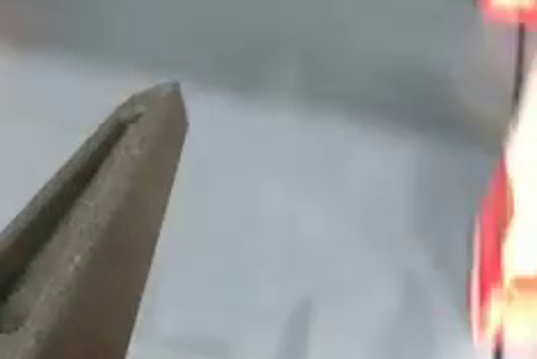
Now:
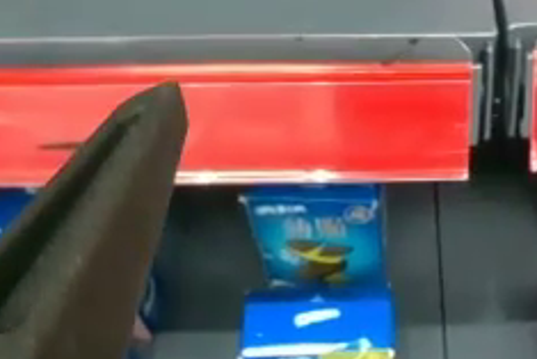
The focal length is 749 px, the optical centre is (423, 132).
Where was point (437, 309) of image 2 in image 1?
out of view
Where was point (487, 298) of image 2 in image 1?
out of view
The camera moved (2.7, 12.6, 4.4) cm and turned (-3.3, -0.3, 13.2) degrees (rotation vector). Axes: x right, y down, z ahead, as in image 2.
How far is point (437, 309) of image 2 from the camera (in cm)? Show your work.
In image 1: out of view, so can't triangulate
Depth ≈ 60.5 cm
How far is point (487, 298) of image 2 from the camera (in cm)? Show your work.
In image 1: out of view, so can't triangulate
Depth ≈ 61.1 cm
